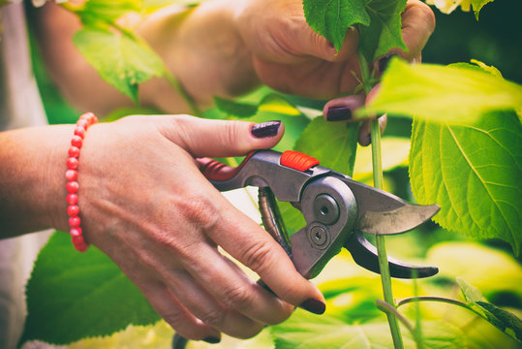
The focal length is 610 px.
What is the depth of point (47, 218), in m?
0.34
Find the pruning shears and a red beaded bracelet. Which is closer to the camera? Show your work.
Pruning shears: at (322, 210), depth ≈ 28.2 cm
Red beaded bracelet: at (74, 182), depth ≈ 31.8 cm
Compare the depths: 28.2 < 31.8
Closer to the camera: pruning shears
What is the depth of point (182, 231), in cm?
30.6
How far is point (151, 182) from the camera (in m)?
0.31
